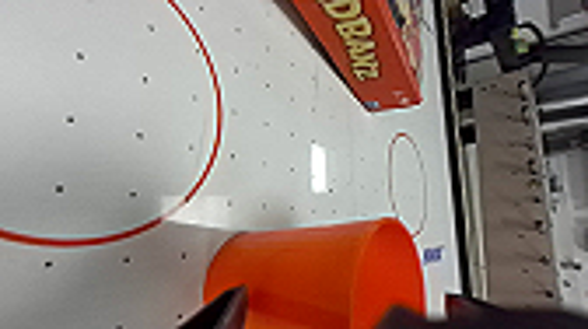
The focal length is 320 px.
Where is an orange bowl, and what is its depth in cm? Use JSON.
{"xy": [323, 274], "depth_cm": 11.4}
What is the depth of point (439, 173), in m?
0.484
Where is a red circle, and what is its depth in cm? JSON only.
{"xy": [113, 131], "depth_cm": 12.6}
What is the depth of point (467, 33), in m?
1.603
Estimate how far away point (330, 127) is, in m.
0.253
